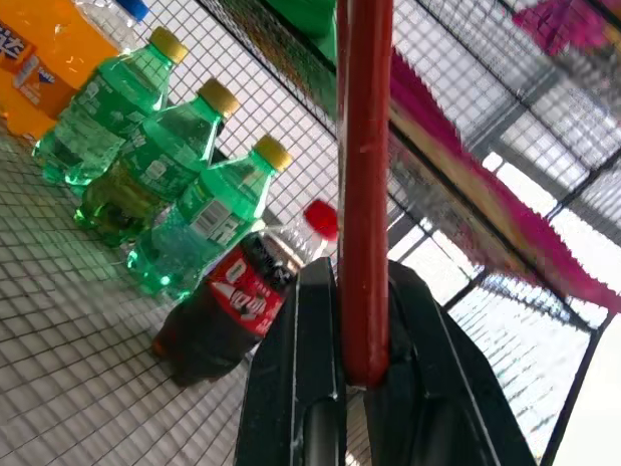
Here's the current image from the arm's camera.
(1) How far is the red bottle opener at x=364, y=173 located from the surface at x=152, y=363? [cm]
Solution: 24.8 cm.
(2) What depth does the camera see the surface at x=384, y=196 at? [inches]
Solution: 2.5 in.
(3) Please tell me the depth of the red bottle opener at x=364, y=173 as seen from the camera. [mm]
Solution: 62 mm.
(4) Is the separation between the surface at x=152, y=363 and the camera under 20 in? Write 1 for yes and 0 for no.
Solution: 1
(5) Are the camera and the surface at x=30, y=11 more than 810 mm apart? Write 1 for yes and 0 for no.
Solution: 0
